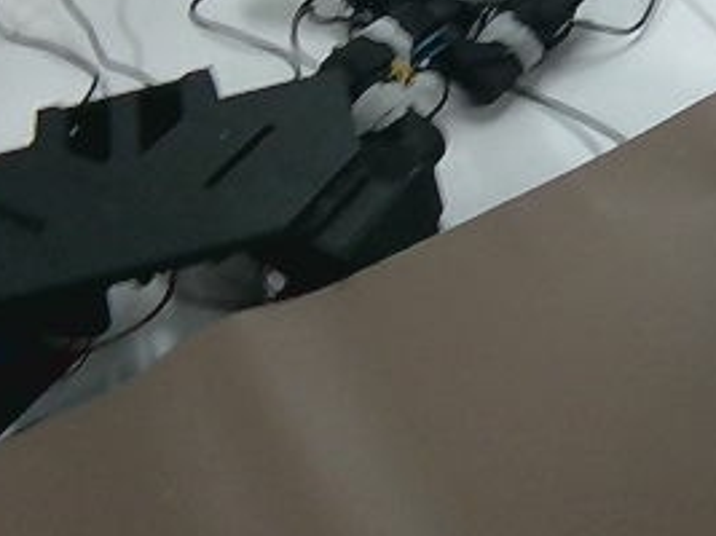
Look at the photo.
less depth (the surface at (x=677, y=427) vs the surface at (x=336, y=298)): surface at (x=677, y=427)
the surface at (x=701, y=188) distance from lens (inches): 23.0
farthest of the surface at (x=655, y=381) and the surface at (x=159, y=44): surface at (x=159, y=44)
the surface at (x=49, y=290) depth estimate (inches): 24.5
